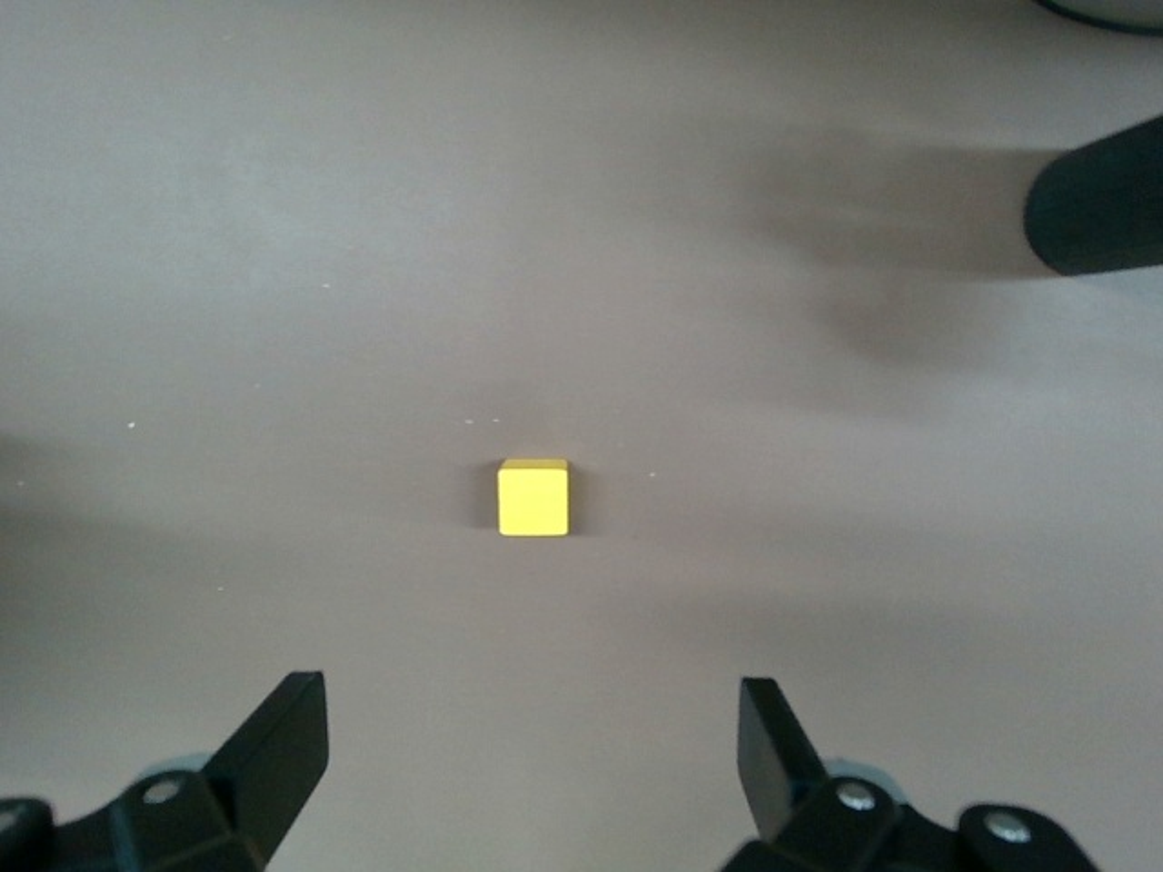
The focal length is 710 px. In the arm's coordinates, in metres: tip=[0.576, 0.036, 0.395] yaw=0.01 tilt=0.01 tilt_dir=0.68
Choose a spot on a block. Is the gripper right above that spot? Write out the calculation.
Block: at (536, 500)
Going straight down, the gripper lands at: (563, 467)
Error right in the image ≈ -0.020 m
Error up in the image ≈ -0.024 m
Image right, in the arm's axes = (cos(yaw), sin(yaw)) = (cos(0.01), sin(0.01)) = (1.000, 0.010)
Image up, in the arm's axes = (-sin(yaw), cos(yaw)) = (-0.010, 1.000)
Move = error right × image right + error up × image up = -0.020 × (1.000, 0.010) + (-0.024) × (-0.010, 1.000) = (-0.020, -0.024) m
Goal = tip + move = (0.576, 0.036) + (-0.020, -0.024) = (0.556, 0.012) m
Length of the move = √((-0.020)² + (-0.024)²) = 0.031 m
Lined up (within 0.02 m)? 0.031 ≥ 0.02, so no
